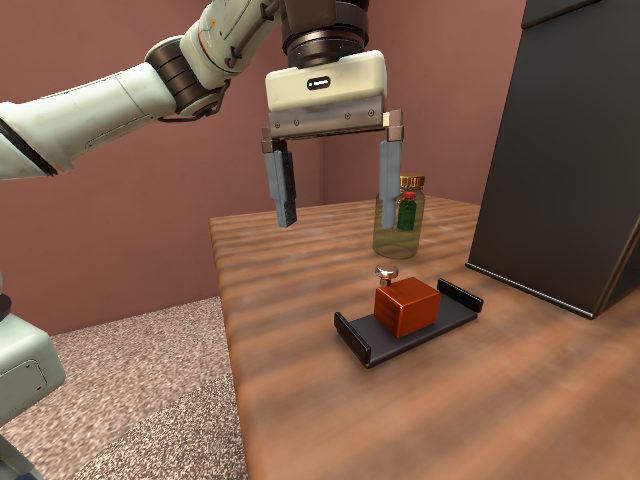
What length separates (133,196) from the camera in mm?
1363

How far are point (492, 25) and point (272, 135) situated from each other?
91.9 centimetres

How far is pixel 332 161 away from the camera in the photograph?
5.474ft

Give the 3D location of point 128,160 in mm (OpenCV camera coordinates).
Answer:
(-1055, -438, 1303)

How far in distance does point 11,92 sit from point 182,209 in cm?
81.6

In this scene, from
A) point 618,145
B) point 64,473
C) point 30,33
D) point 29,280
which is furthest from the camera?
point 29,280

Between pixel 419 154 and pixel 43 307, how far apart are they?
84.83 inches

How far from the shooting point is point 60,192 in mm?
1225

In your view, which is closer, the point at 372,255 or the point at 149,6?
the point at 372,255

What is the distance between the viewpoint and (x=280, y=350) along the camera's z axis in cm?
21.3

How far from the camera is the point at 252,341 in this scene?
0.223 m

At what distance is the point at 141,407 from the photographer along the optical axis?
1.007 meters

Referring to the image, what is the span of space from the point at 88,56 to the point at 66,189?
65.5cm

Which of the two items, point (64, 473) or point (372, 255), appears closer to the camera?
point (372, 255)

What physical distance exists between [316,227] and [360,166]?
37.74 inches

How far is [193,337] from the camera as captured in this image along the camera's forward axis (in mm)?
1384

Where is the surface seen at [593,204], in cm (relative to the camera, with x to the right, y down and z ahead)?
(27.0, -3.5, 23.3)

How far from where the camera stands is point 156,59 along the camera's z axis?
32.9 centimetres

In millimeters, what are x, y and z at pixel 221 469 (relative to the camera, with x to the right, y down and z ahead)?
(-337, 785, 809)

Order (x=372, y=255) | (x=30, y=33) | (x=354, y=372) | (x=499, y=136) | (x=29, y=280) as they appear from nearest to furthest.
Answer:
1. (x=354, y=372)
2. (x=499, y=136)
3. (x=372, y=255)
4. (x=30, y=33)
5. (x=29, y=280)

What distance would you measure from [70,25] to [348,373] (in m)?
1.802

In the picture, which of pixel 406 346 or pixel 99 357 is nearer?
pixel 406 346

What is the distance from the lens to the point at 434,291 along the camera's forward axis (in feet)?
0.719
